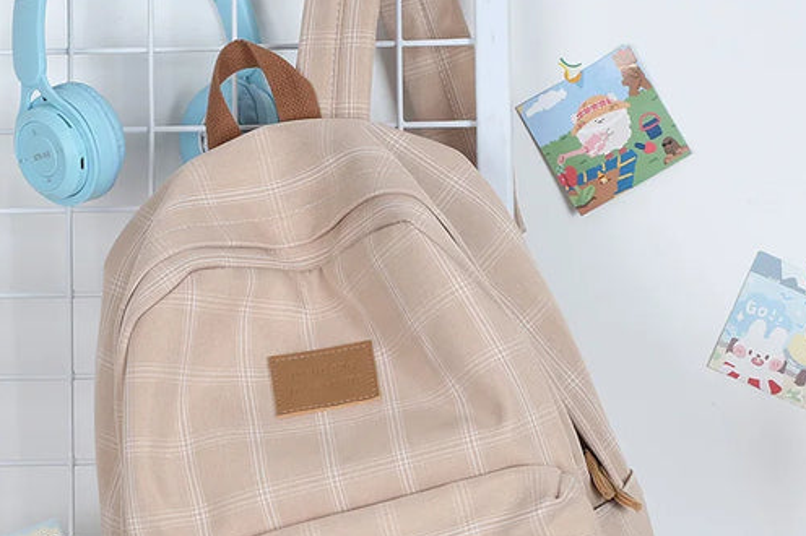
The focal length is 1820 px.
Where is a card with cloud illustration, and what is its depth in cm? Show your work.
Pixel: (603, 129)
Edge pixels: (528, 132), (676, 125)
Size in the image = √((676 - 528)² + (132 - 125)²) = 148 px
True size ≈ 8.6 cm
Distance = focal length · true size / size in the image = 1820 · 8.6 / 148 = 105.8 cm
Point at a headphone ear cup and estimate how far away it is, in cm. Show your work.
Pixel: (70, 145)
Edge pixels: (64, 83), (75, 203)
Size in the image = √((75 - 64)² + (203 - 83)²) = 121 px
True size ≈ 6.4 cm
Distance = focal length · true size / size in the image = 1820 · 6.4 / 121 = 96.3 cm
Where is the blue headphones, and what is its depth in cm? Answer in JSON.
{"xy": [75, 109], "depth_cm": 96.2}
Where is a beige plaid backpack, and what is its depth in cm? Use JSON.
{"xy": [366, 501], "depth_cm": 88.8}
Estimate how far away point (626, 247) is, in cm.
105.7
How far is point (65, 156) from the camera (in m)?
0.95
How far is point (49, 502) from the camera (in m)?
1.06
